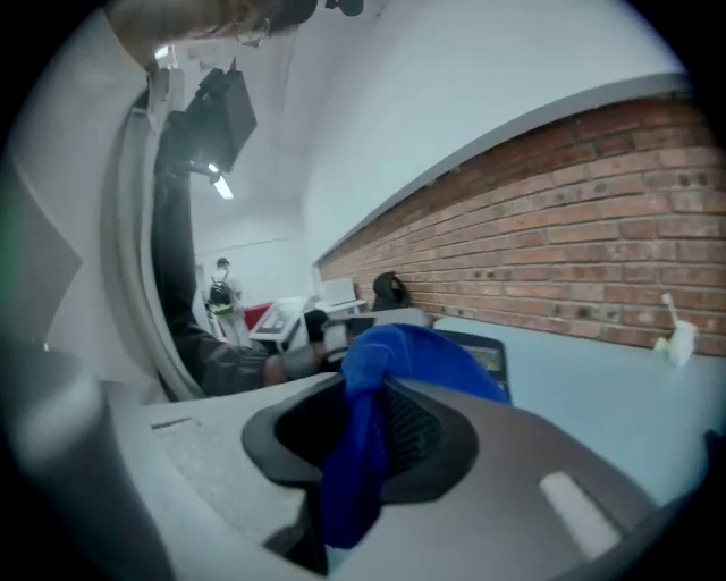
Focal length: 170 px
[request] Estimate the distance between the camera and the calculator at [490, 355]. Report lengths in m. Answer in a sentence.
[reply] The distance between the lens and the calculator at [490, 355] is 0.13 m.
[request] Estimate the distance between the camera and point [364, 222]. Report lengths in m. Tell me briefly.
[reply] The distance between the lens and point [364, 222] is 1.28 m.
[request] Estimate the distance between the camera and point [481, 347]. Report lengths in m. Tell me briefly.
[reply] The distance between the lens and point [481, 347] is 0.14 m.
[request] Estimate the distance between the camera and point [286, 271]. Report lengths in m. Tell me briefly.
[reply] The distance between the lens and point [286, 271] is 3.39 m.
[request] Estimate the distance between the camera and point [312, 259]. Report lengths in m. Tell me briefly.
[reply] The distance between the lens and point [312, 259] is 3.14 m.
